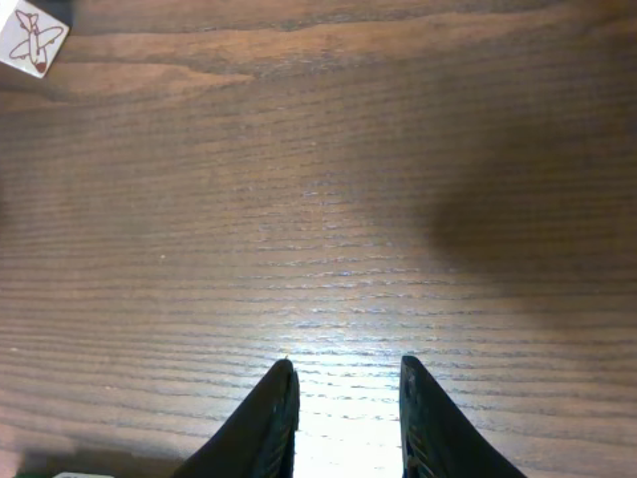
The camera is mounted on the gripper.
Is the cream cube at column 5, row 27 farther right than the robot hand?
a: No b: Yes

a

I need the airplane drawing at column 29, row 51 lined up with the gripper without moving the gripper. Should I move it left or right, as it appears in the image?
a: right b: left

a

